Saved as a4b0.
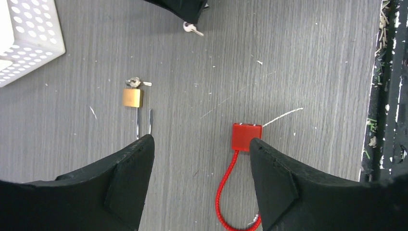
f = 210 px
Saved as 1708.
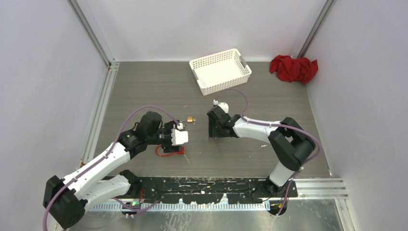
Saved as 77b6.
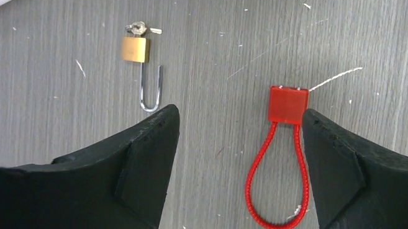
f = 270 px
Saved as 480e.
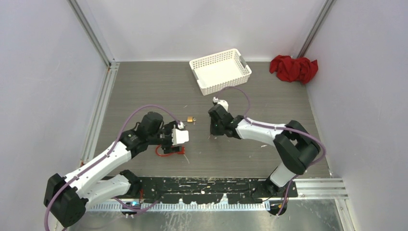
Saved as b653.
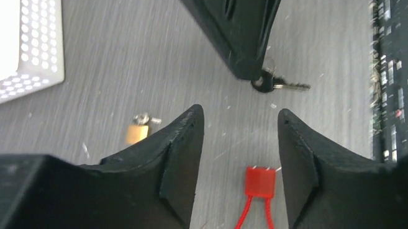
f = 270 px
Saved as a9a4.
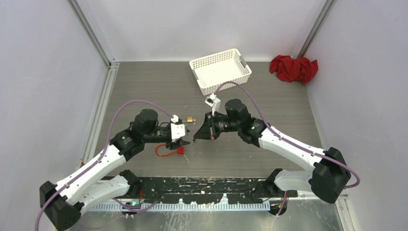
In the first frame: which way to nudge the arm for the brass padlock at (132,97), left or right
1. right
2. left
2

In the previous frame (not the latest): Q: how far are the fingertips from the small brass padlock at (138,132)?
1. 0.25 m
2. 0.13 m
1

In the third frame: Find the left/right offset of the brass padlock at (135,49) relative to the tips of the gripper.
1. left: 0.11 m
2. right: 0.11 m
1

